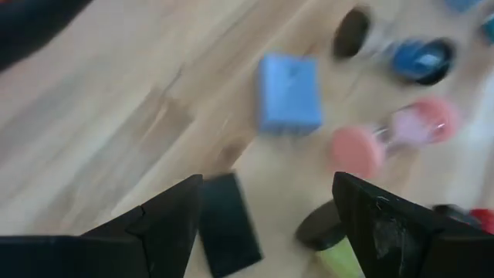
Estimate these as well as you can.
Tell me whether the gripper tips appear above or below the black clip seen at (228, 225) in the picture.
In the picture, the gripper tips are above the black clip seen at (228, 225).
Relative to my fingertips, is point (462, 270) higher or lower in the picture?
In the picture, point (462, 270) appears lower than the fingertips.
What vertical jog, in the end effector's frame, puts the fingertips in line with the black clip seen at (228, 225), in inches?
Shift 2.0 in down.
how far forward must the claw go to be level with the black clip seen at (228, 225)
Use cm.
3.6 cm along the approach axis.
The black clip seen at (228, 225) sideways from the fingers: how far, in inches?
Should be 0.9 in to the left.
